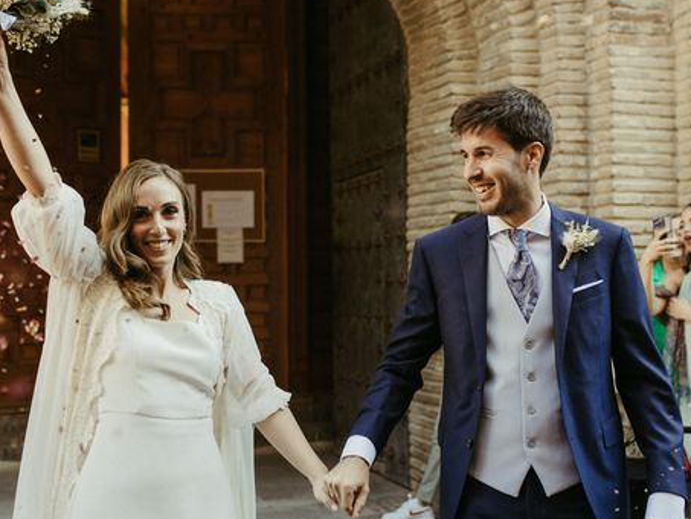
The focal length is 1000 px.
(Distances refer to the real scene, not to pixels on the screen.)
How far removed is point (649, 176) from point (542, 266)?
4.18 m

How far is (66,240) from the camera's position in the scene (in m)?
2.62

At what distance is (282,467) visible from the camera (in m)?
9.00

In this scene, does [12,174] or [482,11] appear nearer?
[482,11]

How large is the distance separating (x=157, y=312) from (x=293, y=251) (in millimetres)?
8331

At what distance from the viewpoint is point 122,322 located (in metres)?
2.73

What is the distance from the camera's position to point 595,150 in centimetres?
669

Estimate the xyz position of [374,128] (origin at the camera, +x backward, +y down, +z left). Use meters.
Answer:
(-9.09, -1.19, -0.26)

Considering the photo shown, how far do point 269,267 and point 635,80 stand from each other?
5.40 meters

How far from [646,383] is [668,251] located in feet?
9.82

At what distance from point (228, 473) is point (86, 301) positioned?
670 mm

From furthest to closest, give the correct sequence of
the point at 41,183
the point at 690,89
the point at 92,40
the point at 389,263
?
the point at 92,40, the point at 389,263, the point at 690,89, the point at 41,183

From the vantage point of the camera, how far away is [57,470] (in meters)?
2.71

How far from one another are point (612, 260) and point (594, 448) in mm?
520

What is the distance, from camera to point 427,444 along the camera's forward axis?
24.2 ft

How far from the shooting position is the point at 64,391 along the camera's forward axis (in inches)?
108

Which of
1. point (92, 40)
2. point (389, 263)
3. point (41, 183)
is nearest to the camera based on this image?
point (41, 183)

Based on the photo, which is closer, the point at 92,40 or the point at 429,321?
the point at 429,321

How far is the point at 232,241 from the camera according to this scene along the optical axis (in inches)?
431

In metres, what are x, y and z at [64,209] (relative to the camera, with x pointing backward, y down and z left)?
(-2.59, -0.13, 0.73)

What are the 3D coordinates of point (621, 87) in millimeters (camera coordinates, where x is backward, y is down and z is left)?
(-6595, -1127, -1814)

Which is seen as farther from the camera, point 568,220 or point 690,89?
point 690,89

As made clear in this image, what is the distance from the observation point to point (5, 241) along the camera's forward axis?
9.87 metres
